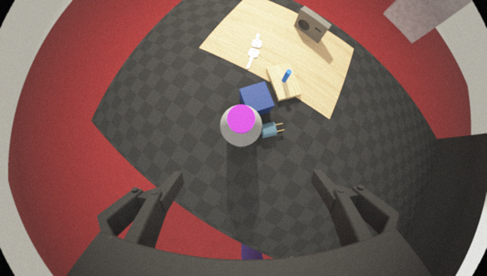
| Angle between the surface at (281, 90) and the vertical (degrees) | 90 deg |
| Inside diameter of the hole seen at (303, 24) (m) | 0.032m |
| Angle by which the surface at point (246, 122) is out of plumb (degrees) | 90 deg |
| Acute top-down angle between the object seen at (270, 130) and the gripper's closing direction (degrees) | 12 deg |
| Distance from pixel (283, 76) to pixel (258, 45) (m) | 0.109m |
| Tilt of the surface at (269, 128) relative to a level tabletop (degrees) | 1 deg |
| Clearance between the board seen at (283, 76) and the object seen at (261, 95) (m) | 0.023m |
